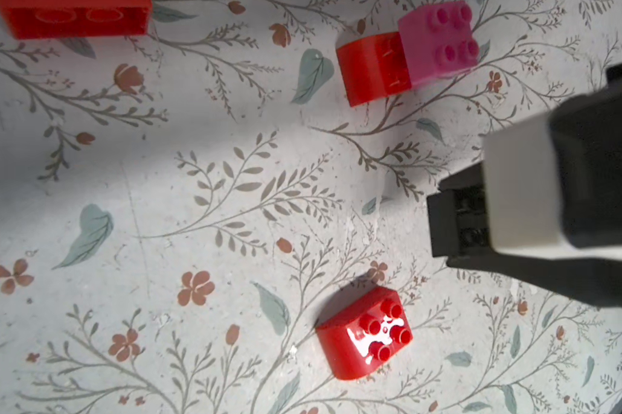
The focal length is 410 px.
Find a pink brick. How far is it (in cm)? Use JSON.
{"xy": [442, 50], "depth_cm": 19.5}
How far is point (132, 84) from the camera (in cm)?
18.0
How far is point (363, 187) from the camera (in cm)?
24.5
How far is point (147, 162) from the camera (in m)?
0.184
